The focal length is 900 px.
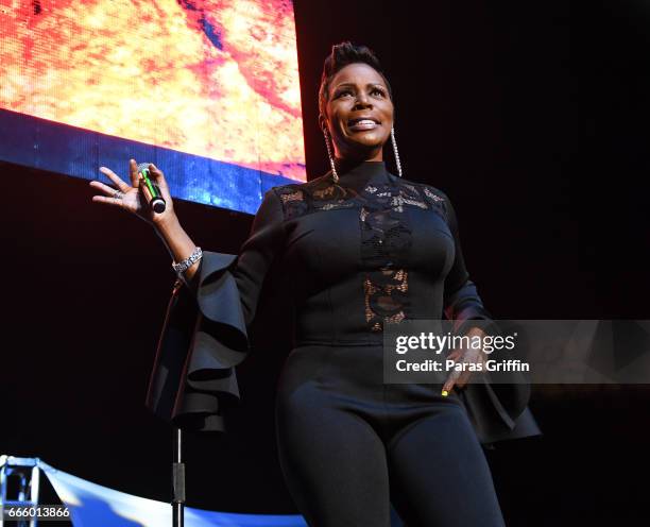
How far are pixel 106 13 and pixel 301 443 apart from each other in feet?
8.57

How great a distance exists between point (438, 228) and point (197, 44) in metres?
2.46

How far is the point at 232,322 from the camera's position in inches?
63.8

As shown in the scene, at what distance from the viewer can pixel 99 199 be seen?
163 centimetres

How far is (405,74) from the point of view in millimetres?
4680

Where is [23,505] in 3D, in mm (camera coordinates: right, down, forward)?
(-1071, 860, 3211)

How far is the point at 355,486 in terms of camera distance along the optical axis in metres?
1.43

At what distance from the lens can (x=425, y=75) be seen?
15.3ft

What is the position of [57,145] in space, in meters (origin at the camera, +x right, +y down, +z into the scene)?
(-0.99, -0.44, 3.34)

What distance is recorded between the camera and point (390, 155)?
191 inches

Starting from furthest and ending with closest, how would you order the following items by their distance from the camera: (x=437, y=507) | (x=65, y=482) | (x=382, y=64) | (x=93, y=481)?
1. (x=382, y=64)
2. (x=93, y=481)
3. (x=65, y=482)
4. (x=437, y=507)

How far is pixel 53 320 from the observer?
4004mm

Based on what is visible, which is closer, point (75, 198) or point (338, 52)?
point (338, 52)

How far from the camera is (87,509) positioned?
3305 mm

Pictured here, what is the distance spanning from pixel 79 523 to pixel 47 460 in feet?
2.11

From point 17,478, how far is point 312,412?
2.78 m

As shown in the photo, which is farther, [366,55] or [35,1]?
[35,1]

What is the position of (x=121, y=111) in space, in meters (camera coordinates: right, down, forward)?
(-0.79, -0.59, 3.52)

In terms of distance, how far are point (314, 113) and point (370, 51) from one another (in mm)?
2813

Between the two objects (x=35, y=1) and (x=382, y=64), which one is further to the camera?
(x=382, y=64)

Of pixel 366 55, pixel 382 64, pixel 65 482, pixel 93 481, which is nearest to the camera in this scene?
pixel 366 55

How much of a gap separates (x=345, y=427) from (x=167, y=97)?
250 cm

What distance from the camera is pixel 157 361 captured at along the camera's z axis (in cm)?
171
